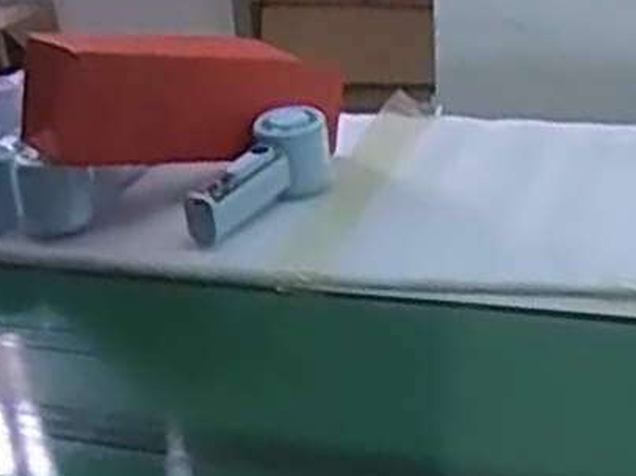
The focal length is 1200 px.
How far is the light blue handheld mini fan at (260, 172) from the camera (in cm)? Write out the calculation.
Edges: (183, 207), (328, 134)
Actual size ≈ 12.7 cm
Apparent size = √((328 - 183)² + (207 - 134)²) = 162 px
Distance from the camera = focal length · actual size / apparent size = 1200 · 12.7 / 162 = 94.1 cm
